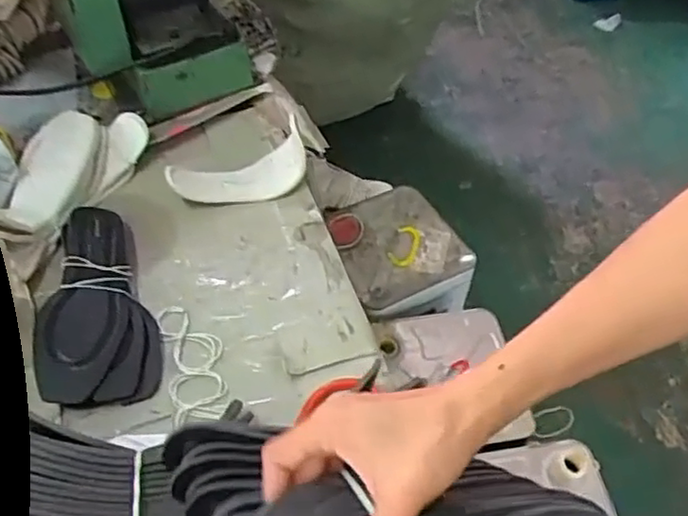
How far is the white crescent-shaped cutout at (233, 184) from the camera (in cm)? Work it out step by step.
Edges: (172, 189), (300, 134)
Actual size ≈ 16.8 cm
Size in pixels = √((300 − 172)² + (189 − 134)²) = 139 px
Focal length ≈ 670 px
Distance from the camera = focal length × actual size ÷ size in pixels = 670 × 16.8 ÷ 139 = 81.0 cm
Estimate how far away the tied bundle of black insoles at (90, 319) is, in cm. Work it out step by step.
Edges: (98, 207), (98, 406)
Actual size ≈ 20.7 cm
Size in pixels = 406 − 207 = 199 px
Distance from the camera = focal length × actual size ÷ size in pixels = 670 × 20.7 ÷ 199 = 69.7 cm
